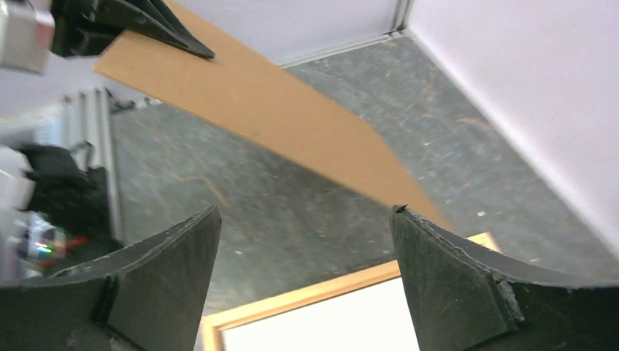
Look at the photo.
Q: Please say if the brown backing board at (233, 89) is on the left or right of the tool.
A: left
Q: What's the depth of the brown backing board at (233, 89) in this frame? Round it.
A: 29 centimetres
